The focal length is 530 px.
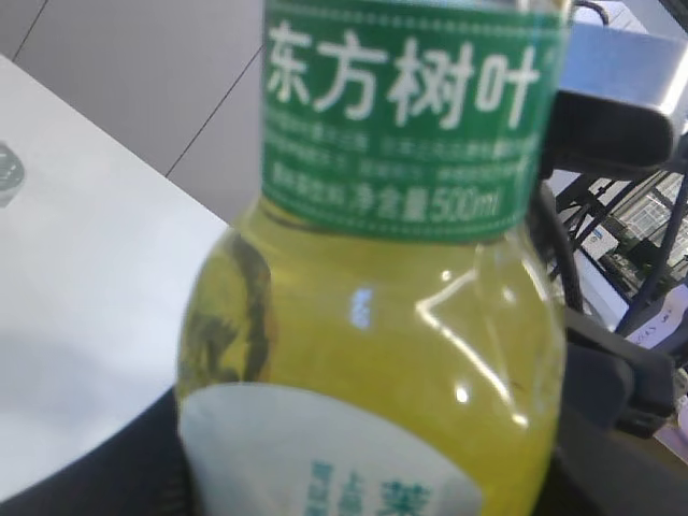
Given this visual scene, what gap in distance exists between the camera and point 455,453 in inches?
2.95

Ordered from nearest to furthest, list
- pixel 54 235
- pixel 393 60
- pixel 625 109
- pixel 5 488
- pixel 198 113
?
pixel 393 60, pixel 625 109, pixel 5 488, pixel 54 235, pixel 198 113

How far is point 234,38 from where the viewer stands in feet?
3.581

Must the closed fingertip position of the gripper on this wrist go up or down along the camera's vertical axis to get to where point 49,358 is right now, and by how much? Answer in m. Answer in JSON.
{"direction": "down", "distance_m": 0.056}

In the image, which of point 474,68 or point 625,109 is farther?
point 625,109

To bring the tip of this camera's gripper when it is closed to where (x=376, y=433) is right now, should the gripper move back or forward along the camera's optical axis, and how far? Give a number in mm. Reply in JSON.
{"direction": "back", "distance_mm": 46}

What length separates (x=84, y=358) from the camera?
0.416 meters

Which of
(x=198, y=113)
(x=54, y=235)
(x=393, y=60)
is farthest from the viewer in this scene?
(x=198, y=113)

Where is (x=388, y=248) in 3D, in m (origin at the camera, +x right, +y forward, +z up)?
(0.006, 0.077, -0.001)

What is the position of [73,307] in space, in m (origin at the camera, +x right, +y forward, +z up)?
(-0.226, 0.445, -0.056)

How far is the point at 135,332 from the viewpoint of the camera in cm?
47.1

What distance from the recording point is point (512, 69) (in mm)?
71

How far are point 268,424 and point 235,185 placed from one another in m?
1.232

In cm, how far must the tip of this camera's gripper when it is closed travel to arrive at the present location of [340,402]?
4.7

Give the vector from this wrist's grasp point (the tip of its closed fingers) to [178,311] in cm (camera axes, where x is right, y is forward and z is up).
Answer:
(-16.8, 40.9, -3.9)

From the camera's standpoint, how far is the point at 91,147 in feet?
2.101

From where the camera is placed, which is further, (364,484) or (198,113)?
(198,113)

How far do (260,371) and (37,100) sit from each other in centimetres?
68.9

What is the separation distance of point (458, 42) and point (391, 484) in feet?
0.199

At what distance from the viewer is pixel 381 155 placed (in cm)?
7.2

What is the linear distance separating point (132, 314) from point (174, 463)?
1.465ft

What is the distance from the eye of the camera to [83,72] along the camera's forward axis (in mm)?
1100

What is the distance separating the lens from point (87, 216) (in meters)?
0.543

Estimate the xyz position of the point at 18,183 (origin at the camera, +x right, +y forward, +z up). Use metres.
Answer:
(-0.239, 0.391, 0.042)

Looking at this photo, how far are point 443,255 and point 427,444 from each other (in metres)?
0.027

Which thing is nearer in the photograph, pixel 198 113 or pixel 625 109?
pixel 625 109
